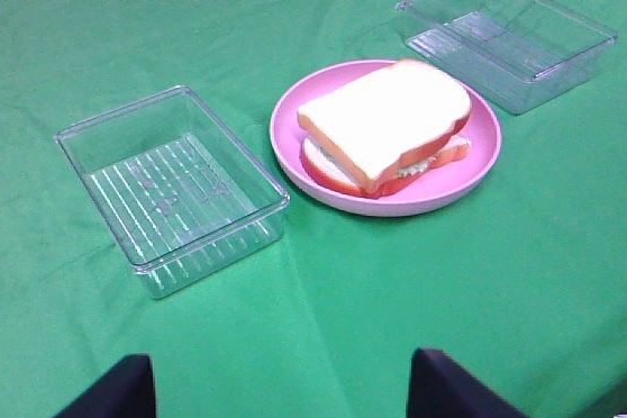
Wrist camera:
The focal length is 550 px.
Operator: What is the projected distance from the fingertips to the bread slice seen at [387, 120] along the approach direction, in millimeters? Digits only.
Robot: 397
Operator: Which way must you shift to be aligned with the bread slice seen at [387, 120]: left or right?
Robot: right
